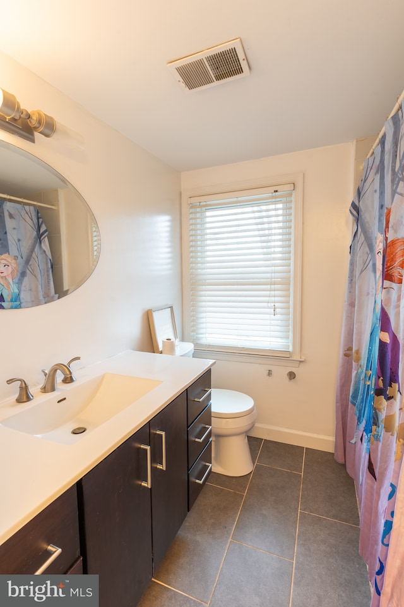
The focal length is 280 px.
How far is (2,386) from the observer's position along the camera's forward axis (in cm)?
112

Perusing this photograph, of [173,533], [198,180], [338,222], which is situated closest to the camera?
[173,533]

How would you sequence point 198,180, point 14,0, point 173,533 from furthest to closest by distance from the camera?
point 198,180 > point 173,533 > point 14,0

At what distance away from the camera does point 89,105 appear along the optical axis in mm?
1475

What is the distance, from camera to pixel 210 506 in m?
1.67

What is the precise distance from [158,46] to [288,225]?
4.66 feet

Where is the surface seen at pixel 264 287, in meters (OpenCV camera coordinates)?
(0.52, -0.13, 2.27)

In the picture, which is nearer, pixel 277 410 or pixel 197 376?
pixel 197 376

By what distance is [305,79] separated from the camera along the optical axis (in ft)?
4.34

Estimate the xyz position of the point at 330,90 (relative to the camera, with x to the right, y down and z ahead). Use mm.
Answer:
(651, -1081, 1399)

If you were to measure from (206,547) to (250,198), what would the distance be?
2.30 meters

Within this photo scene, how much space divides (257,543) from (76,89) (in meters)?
2.47

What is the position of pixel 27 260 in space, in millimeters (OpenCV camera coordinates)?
(-765, -188, 1211)

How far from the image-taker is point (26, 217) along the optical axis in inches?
47.2

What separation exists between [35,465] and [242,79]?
1.73m

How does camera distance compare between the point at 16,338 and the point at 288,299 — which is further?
the point at 288,299

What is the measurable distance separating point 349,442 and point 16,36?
268 centimetres

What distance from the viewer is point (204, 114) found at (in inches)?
61.9

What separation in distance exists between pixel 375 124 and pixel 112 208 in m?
1.69

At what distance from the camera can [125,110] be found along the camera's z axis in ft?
5.01

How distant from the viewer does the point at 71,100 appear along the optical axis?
1.42m

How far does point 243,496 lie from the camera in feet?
5.71

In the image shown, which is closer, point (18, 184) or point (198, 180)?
point (18, 184)
